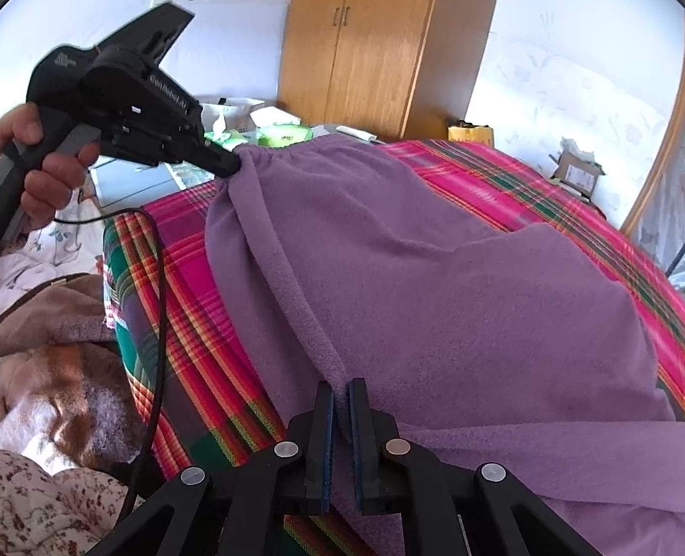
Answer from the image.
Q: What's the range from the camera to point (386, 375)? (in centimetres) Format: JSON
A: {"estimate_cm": 12.5}
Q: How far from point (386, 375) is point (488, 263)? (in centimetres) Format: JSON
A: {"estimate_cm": 8.8}
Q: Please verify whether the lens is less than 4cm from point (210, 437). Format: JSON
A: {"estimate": false}
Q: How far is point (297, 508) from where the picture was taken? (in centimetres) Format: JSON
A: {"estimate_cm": 5.8}
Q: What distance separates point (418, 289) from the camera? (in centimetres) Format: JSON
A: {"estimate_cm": 16.3}
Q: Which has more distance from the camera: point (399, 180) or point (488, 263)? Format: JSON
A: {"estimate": "point (399, 180)"}
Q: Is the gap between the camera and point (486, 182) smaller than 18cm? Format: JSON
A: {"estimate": false}
